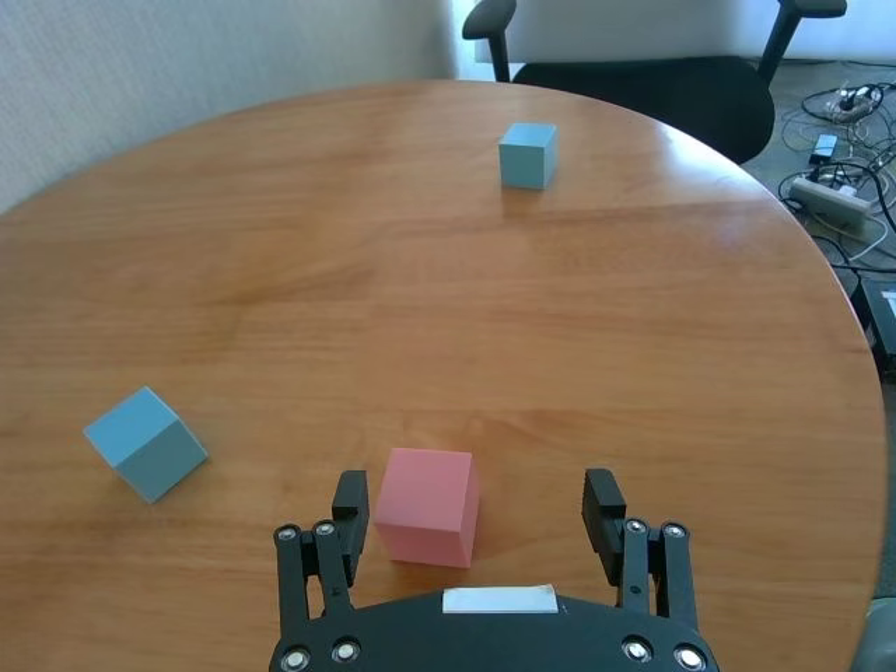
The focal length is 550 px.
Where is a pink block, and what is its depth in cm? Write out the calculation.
Pixel: (427, 506)
Endpoints: (420, 564), (433, 449)
Apparent span = sqrt((433 - 420)^2 + (564 - 449)^2) = 116 px
Actual span: about 4.2 cm
Distance from the camera = focal length * actual span / apparent span = 550 * 4.2 / 116 = 19.9 cm
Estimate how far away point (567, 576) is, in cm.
19.2
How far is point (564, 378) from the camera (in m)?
0.25
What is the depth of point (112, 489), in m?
0.24
